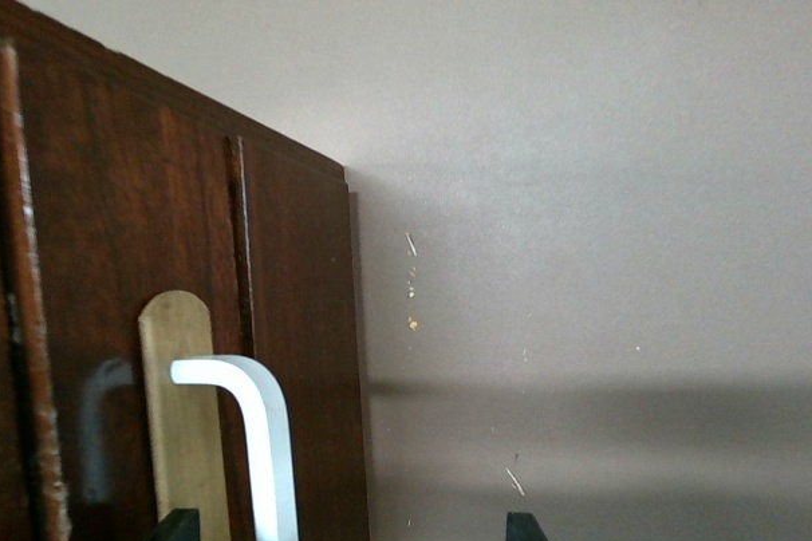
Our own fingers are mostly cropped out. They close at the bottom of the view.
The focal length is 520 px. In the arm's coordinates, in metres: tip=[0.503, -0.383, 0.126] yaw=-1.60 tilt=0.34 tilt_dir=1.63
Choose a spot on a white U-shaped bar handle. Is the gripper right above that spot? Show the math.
White U-shaped bar handle: pixel (256, 391)
Spot straight below the gripper: (447, 412)
Gap right in the image ~ -0.018 m
Gap up in the image ~ 0.047 m
Image right, in the arm's axes = (cos(yaw), sin(yaw)) = (cos(-1.60), sin(-1.60)) = (-0.029, -1.000)
Image up, in the arm's axes = (-sin(yaw), cos(yaw)) = (1.000, -0.029)
Move = gap right * image right + gap up * image up = -0.018 * (-0.029, -1.000) + 0.047 * (1.000, -0.029) = (0.048, 0.017) m
Target = tip + move = (0.503, -0.383) + (0.048, 0.017) = (0.551, -0.366) m
Length of the move = sqrt(0.048**2 + 0.017**2) = 0.051 m
Lined up (within 0.02 m)? 0.051 >= 0.02, so no
